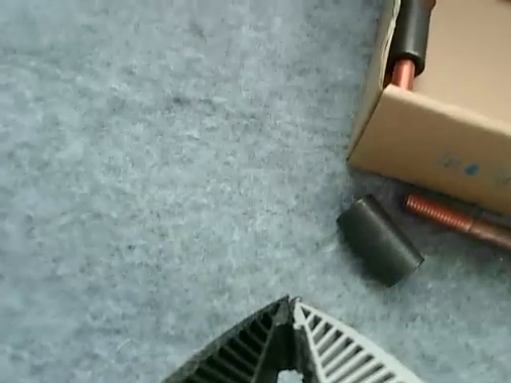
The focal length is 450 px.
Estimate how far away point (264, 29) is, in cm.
21.3
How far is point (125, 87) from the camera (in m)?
0.191
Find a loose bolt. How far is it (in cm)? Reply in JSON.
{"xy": [490, 232], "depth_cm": 18.9}
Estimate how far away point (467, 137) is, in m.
0.158
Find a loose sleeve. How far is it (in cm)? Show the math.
Pixel: (379, 241)
Edges: (349, 208), (405, 277)
Apparent span = √((405 - 349)² + (277 - 208)²) = 89 px
Real span ≈ 3.4 cm
Depth = focal length · real span / apparent span = 450 · 3.4 / 89 = 17.2 cm
